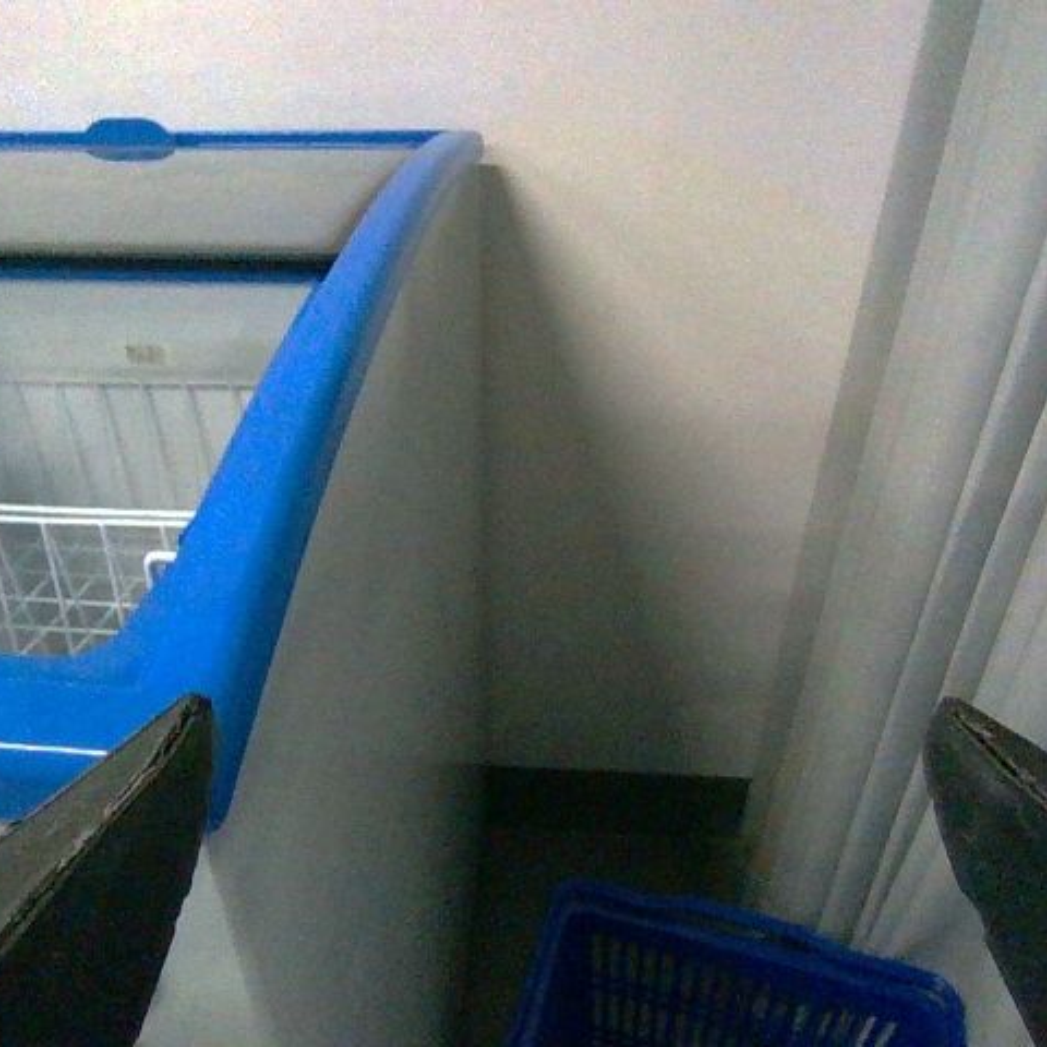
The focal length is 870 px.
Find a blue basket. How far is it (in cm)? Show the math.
Pixel: (672, 971)
Edge pixels: (535, 965), (906, 965)
Apparent size = 906 - 535 = 371 px
Actual size ≈ 26.2 cm
Distance from the camera = focal length * actual size / apparent size = 870 * 26.2 / 371 = 61.4 cm
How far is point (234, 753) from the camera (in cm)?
20.3
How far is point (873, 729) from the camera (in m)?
0.627
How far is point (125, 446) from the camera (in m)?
0.728
